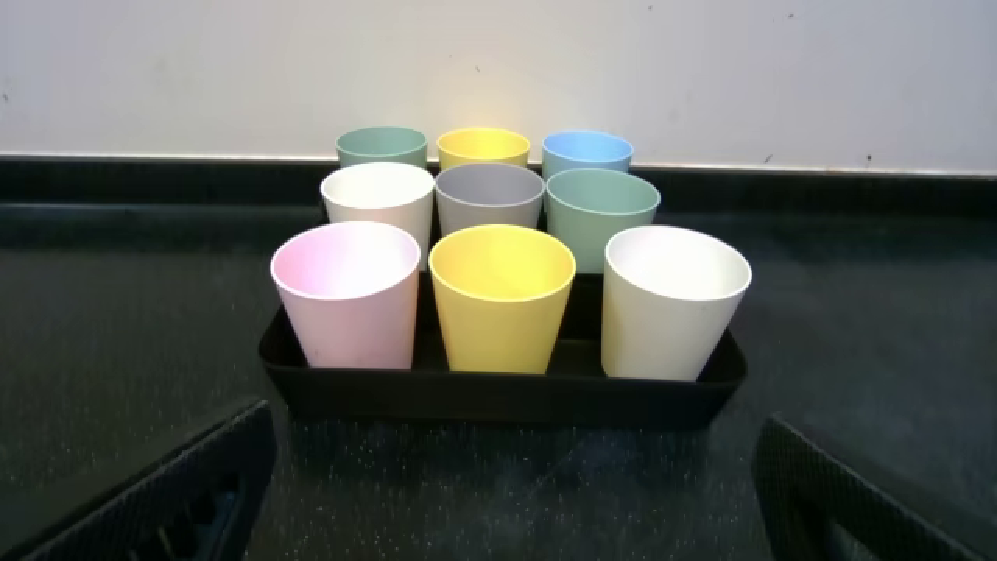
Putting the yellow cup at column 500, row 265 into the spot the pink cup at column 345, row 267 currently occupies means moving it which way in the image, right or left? left
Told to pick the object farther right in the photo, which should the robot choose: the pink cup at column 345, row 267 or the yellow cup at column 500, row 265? the yellow cup
